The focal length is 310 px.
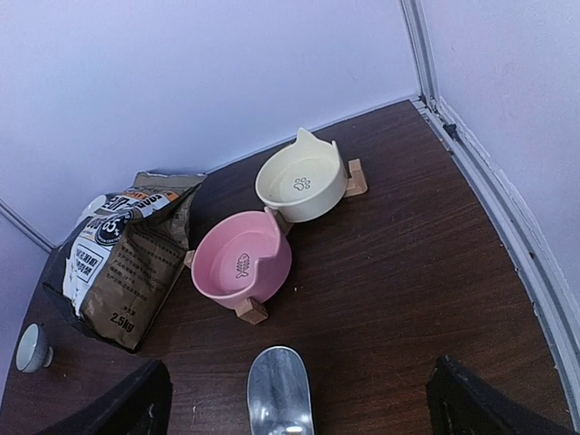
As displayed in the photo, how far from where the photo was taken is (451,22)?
0.326 meters

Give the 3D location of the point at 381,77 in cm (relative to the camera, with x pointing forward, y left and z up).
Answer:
(52.3, -16.4, 25.9)

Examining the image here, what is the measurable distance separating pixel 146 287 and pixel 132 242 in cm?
6.9

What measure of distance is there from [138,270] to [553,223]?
1.754 feet

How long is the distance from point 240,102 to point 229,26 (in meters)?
0.151

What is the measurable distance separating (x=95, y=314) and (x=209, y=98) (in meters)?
0.423

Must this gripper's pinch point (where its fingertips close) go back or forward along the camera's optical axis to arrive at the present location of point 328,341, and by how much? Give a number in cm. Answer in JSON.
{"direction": "forward", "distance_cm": 21.5}

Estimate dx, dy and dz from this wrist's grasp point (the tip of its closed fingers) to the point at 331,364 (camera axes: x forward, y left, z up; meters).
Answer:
(0.196, -0.036, -0.098)

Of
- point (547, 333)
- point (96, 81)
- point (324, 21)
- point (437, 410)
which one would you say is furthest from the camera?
point (96, 81)

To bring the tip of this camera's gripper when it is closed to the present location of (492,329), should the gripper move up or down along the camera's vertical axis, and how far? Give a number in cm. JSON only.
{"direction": "down", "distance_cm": 5.5}

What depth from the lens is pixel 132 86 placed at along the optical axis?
0.507 m

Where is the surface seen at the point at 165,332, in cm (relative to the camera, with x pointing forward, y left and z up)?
(40.0, 18.9, -17.0)

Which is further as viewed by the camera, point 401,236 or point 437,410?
point 401,236

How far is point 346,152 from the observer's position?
1.610 feet

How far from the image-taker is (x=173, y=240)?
1.545 feet

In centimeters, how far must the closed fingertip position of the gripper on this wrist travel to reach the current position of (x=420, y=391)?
21.3

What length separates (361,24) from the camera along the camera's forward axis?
0.450 metres

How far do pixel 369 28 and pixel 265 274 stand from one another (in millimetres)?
438

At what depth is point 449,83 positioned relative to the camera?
1.413 feet

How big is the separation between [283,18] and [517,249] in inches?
19.02

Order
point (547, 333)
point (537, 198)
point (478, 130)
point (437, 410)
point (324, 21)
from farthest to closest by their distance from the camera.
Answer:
1. point (324, 21)
2. point (478, 130)
3. point (537, 198)
4. point (547, 333)
5. point (437, 410)

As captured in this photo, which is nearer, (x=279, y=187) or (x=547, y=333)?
(x=547, y=333)

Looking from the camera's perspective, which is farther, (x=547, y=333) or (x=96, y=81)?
(x=96, y=81)

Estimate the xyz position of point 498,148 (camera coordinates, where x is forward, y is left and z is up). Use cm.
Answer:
(34.5, -27.5, 9.1)

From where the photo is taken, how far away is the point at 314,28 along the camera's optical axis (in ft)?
1.500

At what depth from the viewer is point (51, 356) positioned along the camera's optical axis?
1.502ft

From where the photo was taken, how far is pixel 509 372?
0.208 m
